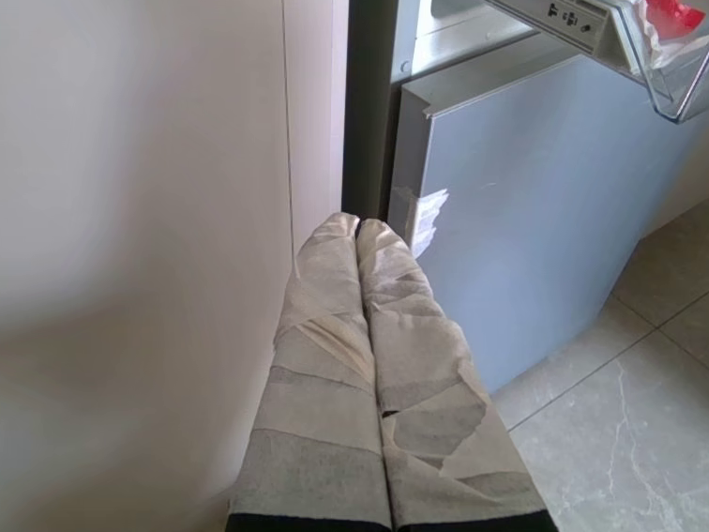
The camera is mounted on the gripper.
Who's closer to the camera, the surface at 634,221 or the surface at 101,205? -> the surface at 101,205
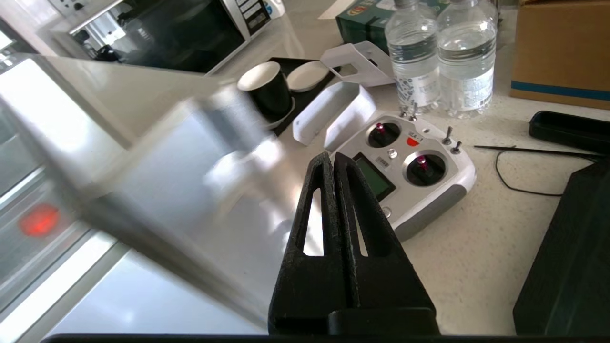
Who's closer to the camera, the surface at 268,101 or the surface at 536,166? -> the surface at 536,166
